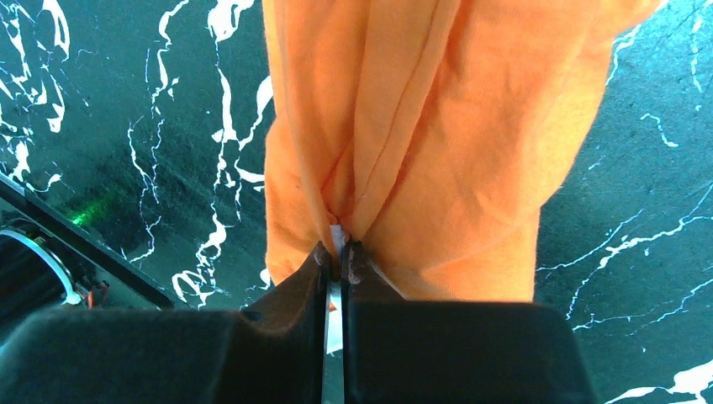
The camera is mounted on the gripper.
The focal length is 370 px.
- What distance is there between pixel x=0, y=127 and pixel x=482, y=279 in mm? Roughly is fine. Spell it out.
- Two hundred seventy-seven millimetres.
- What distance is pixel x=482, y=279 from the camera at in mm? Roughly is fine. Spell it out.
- One hundred twenty-five millimetres.
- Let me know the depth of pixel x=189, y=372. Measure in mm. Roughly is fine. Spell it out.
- Thirty millimetres.
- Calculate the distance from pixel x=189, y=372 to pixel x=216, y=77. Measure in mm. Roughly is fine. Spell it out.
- One hundred thirty-six millimetres.
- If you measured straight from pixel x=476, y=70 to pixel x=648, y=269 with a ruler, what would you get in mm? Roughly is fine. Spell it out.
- Ninety-one millimetres.
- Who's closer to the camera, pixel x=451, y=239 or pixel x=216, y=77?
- Pixel x=451, y=239.
